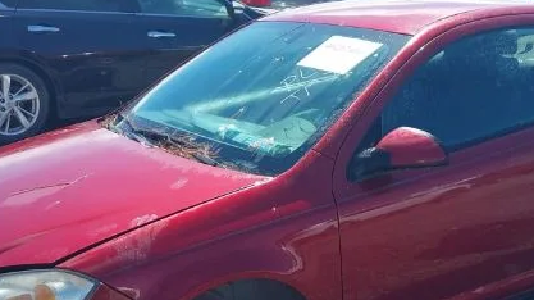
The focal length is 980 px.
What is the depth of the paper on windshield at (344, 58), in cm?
420.3
